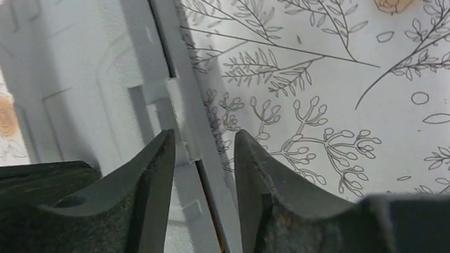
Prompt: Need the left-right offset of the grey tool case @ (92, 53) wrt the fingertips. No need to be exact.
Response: Left by 54 millimetres.

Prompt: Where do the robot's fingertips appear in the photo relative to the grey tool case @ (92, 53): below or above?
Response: Below.

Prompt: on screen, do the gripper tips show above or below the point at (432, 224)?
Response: Above.

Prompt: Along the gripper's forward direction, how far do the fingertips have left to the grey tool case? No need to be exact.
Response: 42 millimetres.

